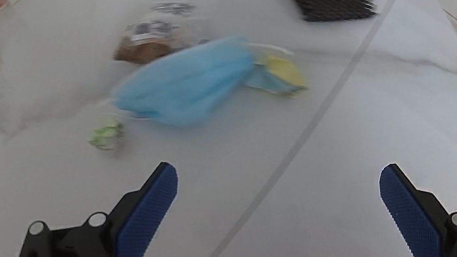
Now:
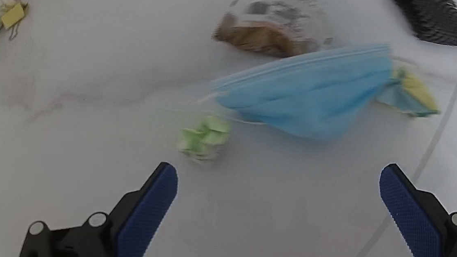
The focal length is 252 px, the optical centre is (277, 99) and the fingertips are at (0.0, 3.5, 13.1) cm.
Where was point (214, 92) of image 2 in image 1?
[108, 98]
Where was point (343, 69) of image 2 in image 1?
[190, 65]
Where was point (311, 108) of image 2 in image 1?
[168, 100]
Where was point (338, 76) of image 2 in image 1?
[185, 71]
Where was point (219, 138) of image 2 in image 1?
[112, 132]
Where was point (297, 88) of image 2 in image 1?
[154, 86]
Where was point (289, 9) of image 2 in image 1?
[164, 24]
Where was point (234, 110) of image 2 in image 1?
[127, 110]
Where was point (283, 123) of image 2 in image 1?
[157, 116]
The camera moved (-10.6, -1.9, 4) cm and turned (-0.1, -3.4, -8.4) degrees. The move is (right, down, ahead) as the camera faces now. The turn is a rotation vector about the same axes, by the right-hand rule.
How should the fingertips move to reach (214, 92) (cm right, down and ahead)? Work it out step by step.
In image 1: (108, 98)
Lens distortion: too large to triangulate
Depth by eye ≈ 21.5 cm
Right of the camera = (x − centre x) × depth / focal length = (214 − 277) × 21.5 / 252 = -5.4 cm
Down from the camera = (y − centre y) × depth / focal length = (92 − 99) × 21.5 / 252 = -0.6 cm
Offset = (right, down, depth) − fingertips = (-5.4, -0.6, 21.5) − (0.0, 3.5, 13.1) = (-5.4, -4.1, 8.4) cm
Between the fingers? no
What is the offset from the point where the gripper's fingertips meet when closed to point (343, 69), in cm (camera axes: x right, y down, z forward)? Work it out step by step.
In image 1: (190, 65)
Lens distortion: small
Corrected for the turn = (190, 65) rotated by (0.1, 3.4, 8.4) degrees = (212, 54)
Shift in x = 212 − 343 = -131 px
Pixels from centre = 212 − 277 = -65 px
Depth = (focal length × move right − pixels from centre × move ahead) / shift = (252 × (-10.6) − (-65) × 4) / (-131) = (-2671.2 − (-260)) / (-131) = -2411.2 / (-131) = 18.4 cm
Right of the camera = (x − centre x) × depth / focal length = (343 − 277) × 18.4 / 252 = 4.8 cm
Down from the camera = (y − centre y) × depth / focal length = (69 − 99) × 18.4 / 252 = -2.2 cm
Offset = (right, down, depth) − fingertips = (4.8, -2.2, 18.4) − (0.0, 3.5, 13.1) = (4.8, -5.7, 5.3) cm
Between the fingers? no
